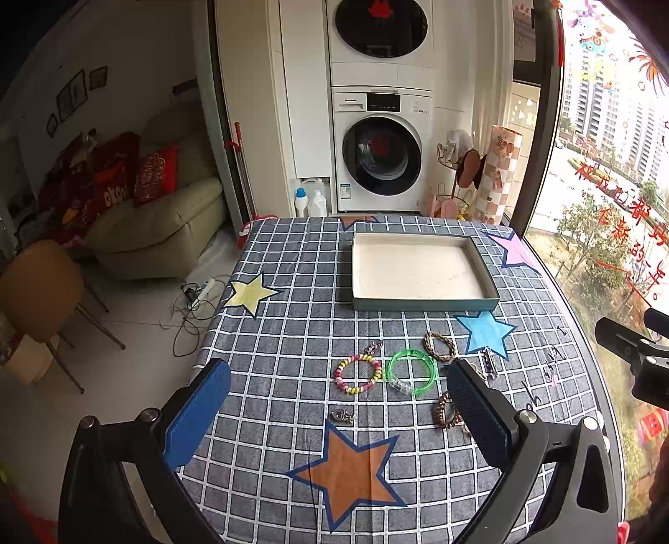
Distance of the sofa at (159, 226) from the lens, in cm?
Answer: about 99 cm
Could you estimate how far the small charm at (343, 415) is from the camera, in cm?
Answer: about 33 cm
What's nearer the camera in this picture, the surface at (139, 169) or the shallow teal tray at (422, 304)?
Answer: the shallow teal tray at (422, 304)
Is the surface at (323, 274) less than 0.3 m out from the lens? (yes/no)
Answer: no
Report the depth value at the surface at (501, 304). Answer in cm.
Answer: about 45 cm
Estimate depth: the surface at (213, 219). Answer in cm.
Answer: about 130 cm
